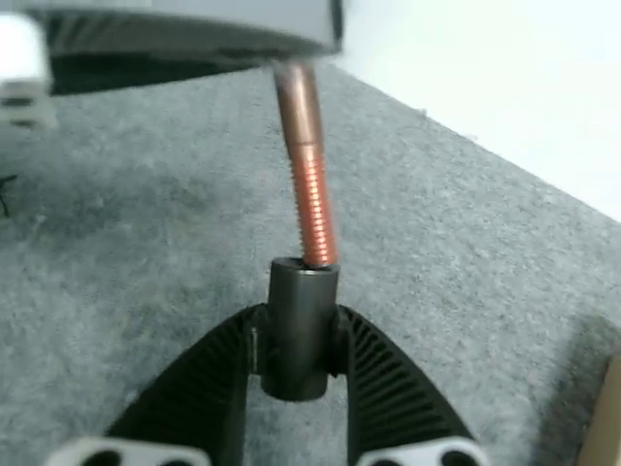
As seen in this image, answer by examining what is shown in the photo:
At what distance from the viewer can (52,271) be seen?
243mm

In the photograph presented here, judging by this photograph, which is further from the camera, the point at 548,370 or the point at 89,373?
the point at 548,370

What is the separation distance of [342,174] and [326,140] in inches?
2.12

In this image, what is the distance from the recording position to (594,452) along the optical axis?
0.210 meters

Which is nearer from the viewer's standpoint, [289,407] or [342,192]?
[289,407]

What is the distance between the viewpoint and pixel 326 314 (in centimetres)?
12.0

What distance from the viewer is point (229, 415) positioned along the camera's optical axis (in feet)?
0.277

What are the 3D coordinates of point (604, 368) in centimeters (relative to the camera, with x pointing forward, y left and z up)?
(27.8, -18.0, -8.6)

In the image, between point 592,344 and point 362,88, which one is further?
point 362,88

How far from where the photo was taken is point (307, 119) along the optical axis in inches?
4.61

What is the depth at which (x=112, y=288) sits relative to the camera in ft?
0.796

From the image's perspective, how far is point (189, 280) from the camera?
25.8cm

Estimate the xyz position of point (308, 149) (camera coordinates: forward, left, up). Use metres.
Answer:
(0.119, 0.004, 0.023)

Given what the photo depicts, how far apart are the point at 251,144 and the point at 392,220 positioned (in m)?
0.139

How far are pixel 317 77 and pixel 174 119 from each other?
0.652ft

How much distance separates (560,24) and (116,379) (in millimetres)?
434

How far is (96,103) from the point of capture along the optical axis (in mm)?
376

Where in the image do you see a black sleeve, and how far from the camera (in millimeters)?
(301, 325), 117 millimeters
